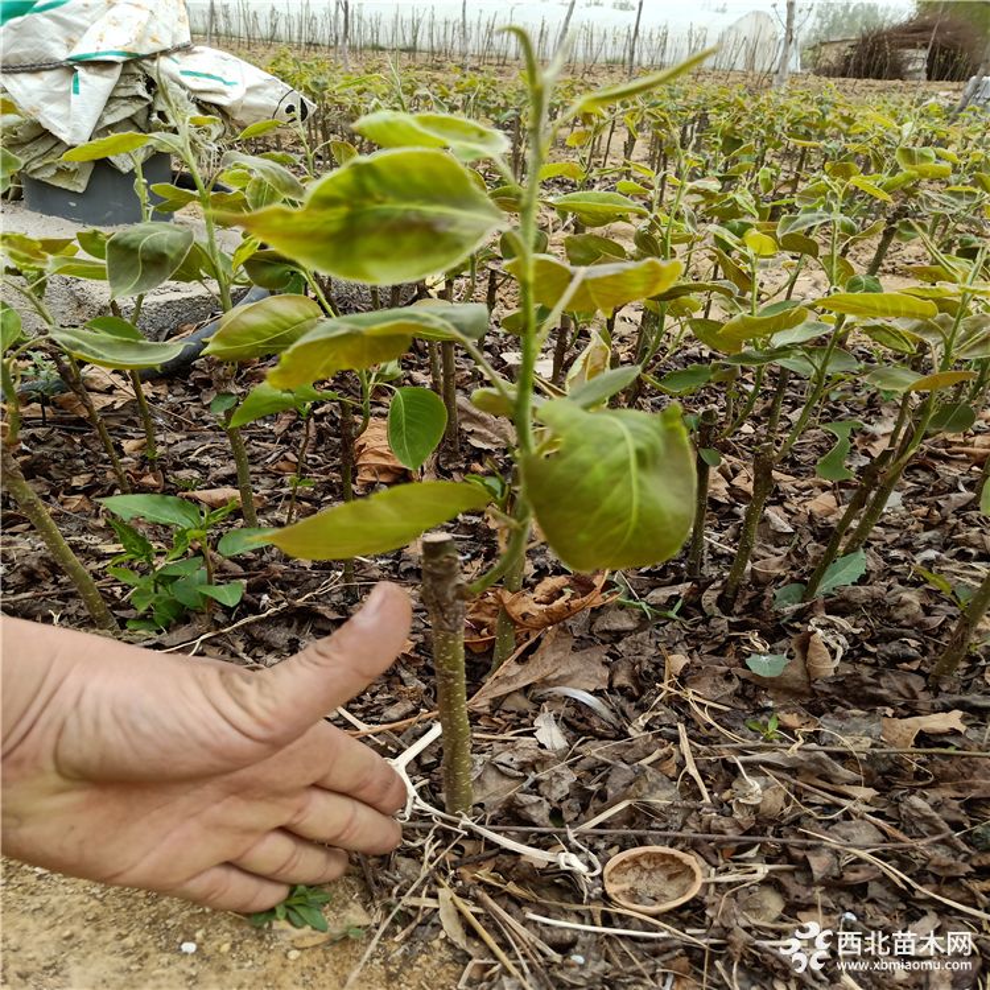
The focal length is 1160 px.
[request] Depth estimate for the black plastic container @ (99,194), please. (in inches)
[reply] 67.8 in.
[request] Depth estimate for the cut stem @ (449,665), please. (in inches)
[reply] 22.1 in.
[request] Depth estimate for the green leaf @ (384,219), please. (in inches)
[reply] 17.3 in.
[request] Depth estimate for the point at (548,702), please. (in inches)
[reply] 29.0 in.
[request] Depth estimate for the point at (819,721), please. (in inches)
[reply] 28.2 in.
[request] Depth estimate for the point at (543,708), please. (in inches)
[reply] 28.9 in.
